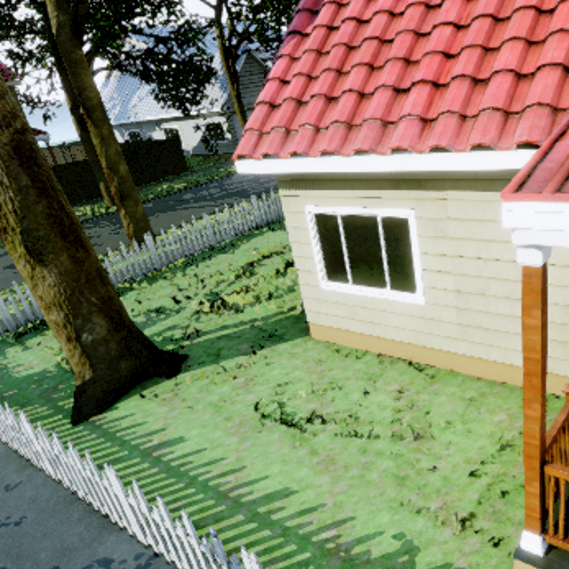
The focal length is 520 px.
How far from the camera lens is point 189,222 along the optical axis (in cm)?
2182

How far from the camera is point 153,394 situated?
8964 mm

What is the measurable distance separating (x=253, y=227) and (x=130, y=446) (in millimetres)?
11260

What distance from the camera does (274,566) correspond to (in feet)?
16.9

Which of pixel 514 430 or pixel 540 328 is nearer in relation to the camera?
pixel 540 328

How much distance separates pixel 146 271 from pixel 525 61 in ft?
39.8

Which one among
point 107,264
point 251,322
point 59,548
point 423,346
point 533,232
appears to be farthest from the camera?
point 107,264

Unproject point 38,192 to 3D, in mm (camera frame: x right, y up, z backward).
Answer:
(-3487, 1280, -8481)

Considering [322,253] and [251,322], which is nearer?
[322,253]

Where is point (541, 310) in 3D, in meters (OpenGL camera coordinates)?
(1.70, -0.17, -3.24)

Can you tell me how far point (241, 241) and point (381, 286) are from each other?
9.59 m

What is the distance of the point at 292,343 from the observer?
949 cm

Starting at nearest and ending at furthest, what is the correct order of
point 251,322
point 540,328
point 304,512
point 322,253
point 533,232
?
point 533,232 < point 540,328 < point 304,512 < point 322,253 < point 251,322

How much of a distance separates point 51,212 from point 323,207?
159 inches

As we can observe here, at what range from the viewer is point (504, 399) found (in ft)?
21.5

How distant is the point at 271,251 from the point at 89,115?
6888mm

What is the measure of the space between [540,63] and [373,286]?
380cm

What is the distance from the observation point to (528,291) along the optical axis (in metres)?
3.23

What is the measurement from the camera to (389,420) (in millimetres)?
6768

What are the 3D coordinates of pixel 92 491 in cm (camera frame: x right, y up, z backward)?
(-221, -246, -642)

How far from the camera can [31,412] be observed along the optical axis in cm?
946

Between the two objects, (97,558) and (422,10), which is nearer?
(97,558)

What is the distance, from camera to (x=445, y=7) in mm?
6535
